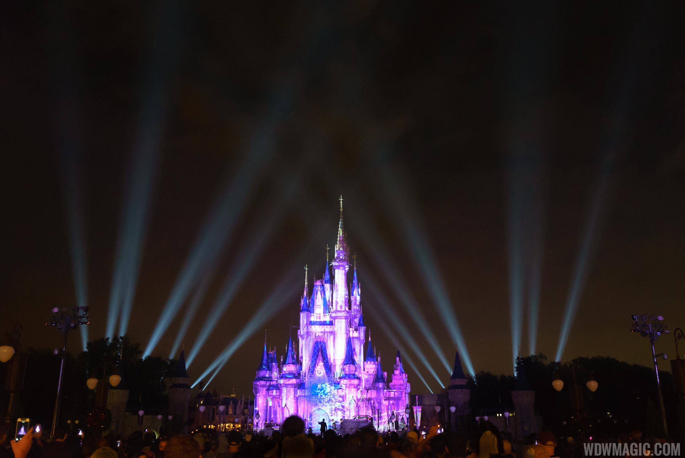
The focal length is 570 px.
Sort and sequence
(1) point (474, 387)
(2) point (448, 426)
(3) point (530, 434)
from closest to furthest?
(3) point (530, 434)
(2) point (448, 426)
(1) point (474, 387)

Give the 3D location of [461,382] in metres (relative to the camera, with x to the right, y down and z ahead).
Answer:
(11.97, 15.42, 57.56)

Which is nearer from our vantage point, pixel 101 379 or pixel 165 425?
pixel 101 379

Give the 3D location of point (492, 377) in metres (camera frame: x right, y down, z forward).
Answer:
(20.38, 20.20, 77.69)

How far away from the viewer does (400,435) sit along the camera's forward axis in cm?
4509

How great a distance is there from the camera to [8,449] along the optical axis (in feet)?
39.2

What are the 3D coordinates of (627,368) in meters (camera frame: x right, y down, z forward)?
(29.81, 14.59, 59.78)

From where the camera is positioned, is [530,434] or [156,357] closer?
[530,434]

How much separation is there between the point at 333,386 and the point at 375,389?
16.6 ft

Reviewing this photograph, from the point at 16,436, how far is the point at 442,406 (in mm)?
47820

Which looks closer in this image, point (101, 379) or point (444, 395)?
point (101, 379)

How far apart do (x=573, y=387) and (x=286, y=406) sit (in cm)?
5246

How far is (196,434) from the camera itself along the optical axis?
10953mm

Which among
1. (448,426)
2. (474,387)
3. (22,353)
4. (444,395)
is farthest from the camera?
(474,387)

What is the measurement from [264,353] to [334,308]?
11.1 m

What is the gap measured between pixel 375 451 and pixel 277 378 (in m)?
69.0

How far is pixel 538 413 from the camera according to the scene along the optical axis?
6188 centimetres

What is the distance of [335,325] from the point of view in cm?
7638

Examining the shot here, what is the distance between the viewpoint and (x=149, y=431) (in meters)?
19.8

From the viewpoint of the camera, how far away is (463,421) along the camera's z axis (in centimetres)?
5294

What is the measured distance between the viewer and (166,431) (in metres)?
40.6

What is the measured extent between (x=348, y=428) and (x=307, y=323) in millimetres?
22382

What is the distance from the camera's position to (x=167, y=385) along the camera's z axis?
71.3 m
